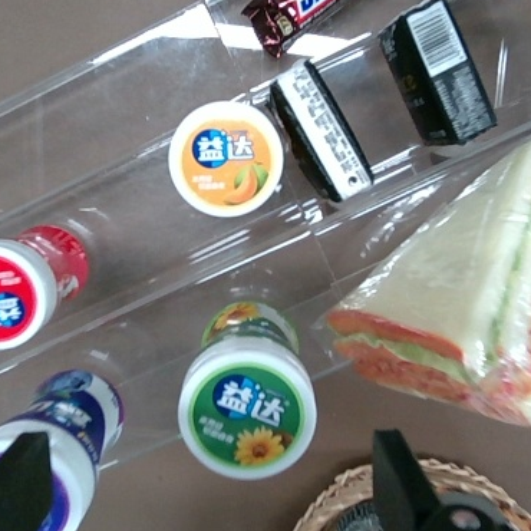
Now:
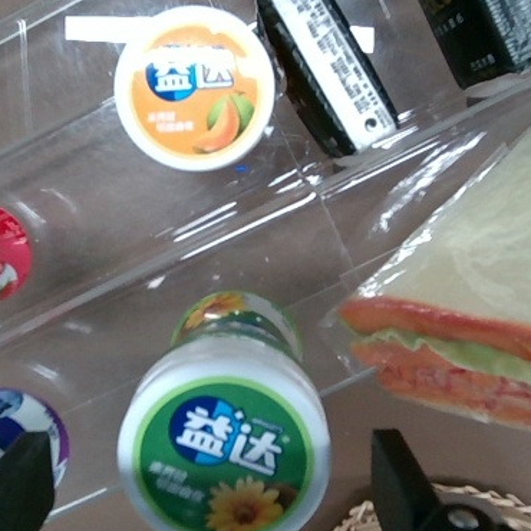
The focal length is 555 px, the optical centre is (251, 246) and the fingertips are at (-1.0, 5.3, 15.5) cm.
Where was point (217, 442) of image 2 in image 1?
[243, 404]
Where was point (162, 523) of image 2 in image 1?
[206, 456]
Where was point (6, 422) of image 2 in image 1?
[83, 394]
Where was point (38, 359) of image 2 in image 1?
[99, 349]
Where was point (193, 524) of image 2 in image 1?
[226, 457]
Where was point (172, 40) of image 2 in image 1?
[211, 126]
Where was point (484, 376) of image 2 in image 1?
[418, 366]
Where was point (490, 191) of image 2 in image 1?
[431, 238]
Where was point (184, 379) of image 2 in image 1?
[222, 364]
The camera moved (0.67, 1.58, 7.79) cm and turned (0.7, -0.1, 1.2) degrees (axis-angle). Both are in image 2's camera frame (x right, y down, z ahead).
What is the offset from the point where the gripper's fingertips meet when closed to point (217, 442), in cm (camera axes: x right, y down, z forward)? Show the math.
Same point in image 1: (243, 404)
Lens distortion: small
With the camera's turn undone = (243, 404) rotated by (-0.7, 0.1, -1.2) degrees = (247, 411)
Parallax in y = 411 - 442 = -31 px
Pixels from centre = 411 - 246 = 165 px
Depth = (focal length × move down - pixels from centre × move ahead) / parallax = (555 × 1.58 - 165 × 7.79) / (-31) = (876.9 - 1285.35) / (-31) = -408.45 / (-31) = 13.2 cm
Right of the camera = (x - centre x) × depth / focal length = (217 - 251) × 13.2 / 555 = -0.8 cm
Down from the camera = (y - centre y) × depth / focal length = (442 - 246) × 13.2 / 555 = 4.7 cm
Offset = (right, down, depth) - fingertips = (-0.8, 4.7, 13.2) - (-1.0, 5.3, 15.5) = (0.2, -0.6, -2.3) cm
Would closing now pinch that exact spot? yes
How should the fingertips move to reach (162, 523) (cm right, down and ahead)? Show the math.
Same point in image 1: (206, 456)
Lens distortion: small
With the camera's turn undone = (206, 456) rotated by (-0.7, 0.1, -1.2) degrees = (211, 465)
Parallax in y = 465 - 523 = -58 px
Pixels from centre = 465 - 246 = 219 px
Depth = (focal length × move down - pixels from centre × move ahead) / parallax = (555 × 1.58 - 219 × 7.79) / (-58) = (876.9 - 1706.01) / (-58) = -829.11 / (-58) = 14.3 cm
Right of the camera = (x - centre x) × depth / focal length = (162 - 251) × 14.3 / 555 = -2.3 cm
Down from the camera = (y - centre y) × depth / focal length = (523 - 246) × 14.3 / 555 = 7.1 cm
Offset = (right, down, depth) - fingertips = (-2.3, 7.1, 14.3) - (-1.0, 5.3, 15.5) = (-1.3, 1.8, -1.2) cm
Would closing now pinch that exact spot? maybe
